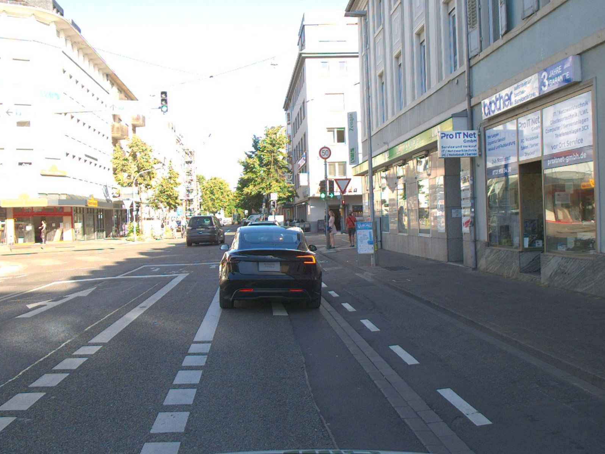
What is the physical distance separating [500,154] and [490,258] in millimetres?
2316

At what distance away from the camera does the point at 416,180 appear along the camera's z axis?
20427 mm

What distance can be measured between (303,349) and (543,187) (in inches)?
370

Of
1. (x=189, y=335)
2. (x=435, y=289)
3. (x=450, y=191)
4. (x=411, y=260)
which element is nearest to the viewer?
(x=189, y=335)

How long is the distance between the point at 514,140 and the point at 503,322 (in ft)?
19.7

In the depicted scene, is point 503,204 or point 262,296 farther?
point 503,204

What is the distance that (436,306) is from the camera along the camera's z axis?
10136 millimetres

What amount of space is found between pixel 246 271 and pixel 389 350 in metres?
3.31

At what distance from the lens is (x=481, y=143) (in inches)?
581

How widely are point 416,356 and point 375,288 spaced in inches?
257

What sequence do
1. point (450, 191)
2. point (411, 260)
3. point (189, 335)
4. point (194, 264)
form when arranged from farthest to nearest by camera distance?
point (194, 264)
point (411, 260)
point (450, 191)
point (189, 335)

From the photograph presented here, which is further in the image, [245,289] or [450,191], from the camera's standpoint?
[450,191]

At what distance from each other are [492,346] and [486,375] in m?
1.19

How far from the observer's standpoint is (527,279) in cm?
1259

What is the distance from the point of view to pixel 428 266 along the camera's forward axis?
17.0 m

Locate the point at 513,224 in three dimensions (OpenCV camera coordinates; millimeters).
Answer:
(5049, -43, 14653)

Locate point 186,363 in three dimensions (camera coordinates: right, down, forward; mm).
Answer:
(-1300, 1456, 6830)

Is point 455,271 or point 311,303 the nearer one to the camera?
point 311,303

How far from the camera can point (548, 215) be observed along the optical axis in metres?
14.6

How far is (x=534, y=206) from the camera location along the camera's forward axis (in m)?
14.7

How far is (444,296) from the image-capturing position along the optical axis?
437 inches

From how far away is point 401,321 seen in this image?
920cm

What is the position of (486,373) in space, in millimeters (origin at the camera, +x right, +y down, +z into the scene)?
(1799, 1368, 6004)
